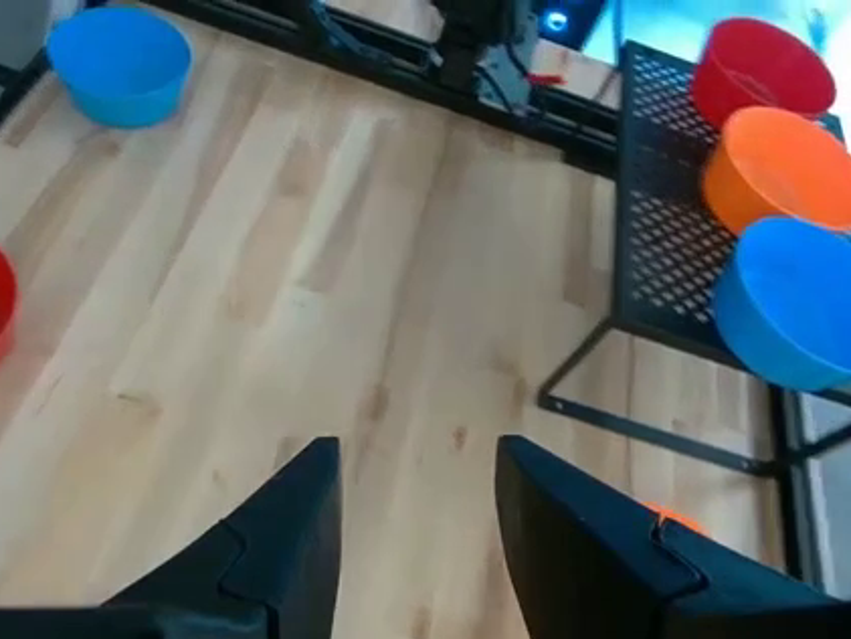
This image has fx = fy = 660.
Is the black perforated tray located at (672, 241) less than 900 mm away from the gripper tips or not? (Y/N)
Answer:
Y.
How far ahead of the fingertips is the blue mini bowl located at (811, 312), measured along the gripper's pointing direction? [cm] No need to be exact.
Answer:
33 cm.
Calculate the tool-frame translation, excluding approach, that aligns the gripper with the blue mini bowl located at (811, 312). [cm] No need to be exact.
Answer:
29 cm right, 7 cm down.
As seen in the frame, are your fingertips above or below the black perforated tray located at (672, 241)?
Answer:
Below.
